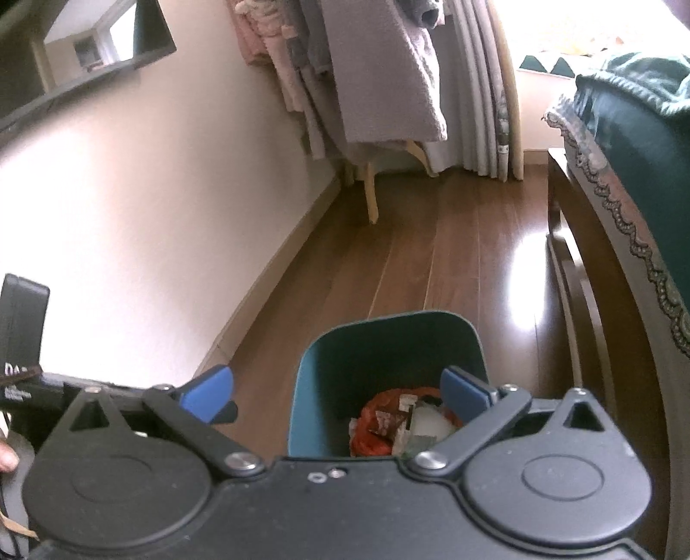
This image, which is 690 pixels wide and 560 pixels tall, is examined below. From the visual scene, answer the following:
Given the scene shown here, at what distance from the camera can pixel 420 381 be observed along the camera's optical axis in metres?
0.478

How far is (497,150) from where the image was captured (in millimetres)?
1146

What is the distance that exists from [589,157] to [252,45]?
105.4 cm

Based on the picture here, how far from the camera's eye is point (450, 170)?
4.450 ft

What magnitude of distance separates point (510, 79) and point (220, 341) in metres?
1.389

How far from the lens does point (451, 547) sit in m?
0.034

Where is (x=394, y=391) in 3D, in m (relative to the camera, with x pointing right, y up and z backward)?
(0.072, -0.154, -0.489)

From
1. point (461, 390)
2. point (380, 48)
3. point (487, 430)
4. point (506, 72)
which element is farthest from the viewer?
point (506, 72)

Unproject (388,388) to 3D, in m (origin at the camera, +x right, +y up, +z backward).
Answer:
(0.064, -0.152, -0.501)

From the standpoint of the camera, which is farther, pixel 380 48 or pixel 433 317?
pixel 380 48

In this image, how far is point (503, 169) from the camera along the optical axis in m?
1.172

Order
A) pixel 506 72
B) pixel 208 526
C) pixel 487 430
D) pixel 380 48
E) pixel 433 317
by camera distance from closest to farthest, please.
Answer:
1. pixel 208 526
2. pixel 487 430
3. pixel 433 317
4. pixel 380 48
5. pixel 506 72

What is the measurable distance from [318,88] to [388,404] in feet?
2.913

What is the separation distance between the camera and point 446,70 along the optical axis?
1.026 m

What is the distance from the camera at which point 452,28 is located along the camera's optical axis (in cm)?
87.1

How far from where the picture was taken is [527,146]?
1.208 meters

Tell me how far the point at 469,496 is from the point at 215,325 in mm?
902

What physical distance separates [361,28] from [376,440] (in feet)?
2.963

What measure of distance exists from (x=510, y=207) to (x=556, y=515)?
117.7 cm

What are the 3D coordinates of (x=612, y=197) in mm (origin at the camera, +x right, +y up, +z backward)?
(363, 133, -316)

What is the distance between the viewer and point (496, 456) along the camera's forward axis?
0.176 feet

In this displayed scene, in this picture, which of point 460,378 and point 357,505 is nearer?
point 357,505

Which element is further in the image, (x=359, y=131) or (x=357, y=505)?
(x=359, y=131)
